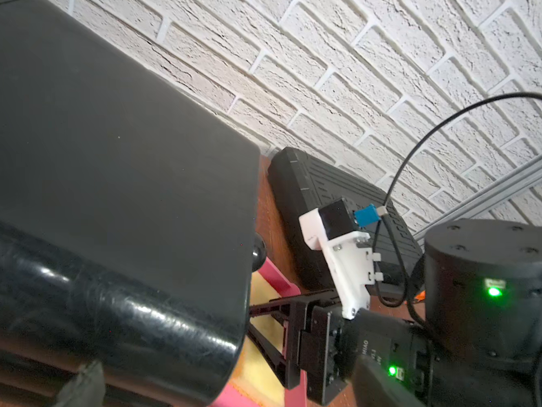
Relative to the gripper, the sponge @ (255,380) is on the right.
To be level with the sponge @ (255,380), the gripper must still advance 11 centimetres.
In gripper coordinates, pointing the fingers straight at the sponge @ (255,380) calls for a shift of 2 centimetres right and 17 centimetres down.
